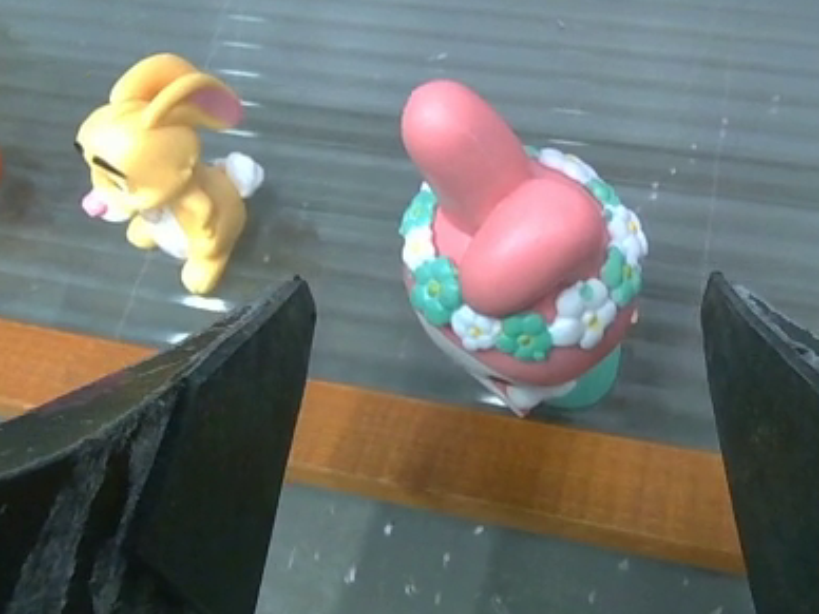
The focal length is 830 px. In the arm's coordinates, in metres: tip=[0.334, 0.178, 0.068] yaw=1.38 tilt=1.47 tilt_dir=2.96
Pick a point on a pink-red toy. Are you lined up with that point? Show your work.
Pink-red toy: pixel (516, 239)
Spot straight below the gripper: (509, 298)
Offset right in the picture ≈ 0.004 m
Offset up in the picture ≈ -0.002 m
Picture right, in the arm's axes = (cos(yaw), sin(yaw)) = (cos(1.38), sin(1.38)) = (0.190, 0.982)
Picture up, in the arm's axes = (-sin(yaw), cos(yaw)) = (-0.982, 0.190)
Move = offset right · picture right + offset up · picture up = 0.004 · (0.190, 0.982) + (-0.002) · (-0.982, 0.190) = (0.003, 0.004) m
Goal = tip + move = (0.334, 0.178) + (0.003, 0.004) = (0.337, 0.182) m
Distance to move = √(0.003² + 0.004²) = 0.005 m
Lined up (within 0.02 m)? 0.005 < 0.02, so yes
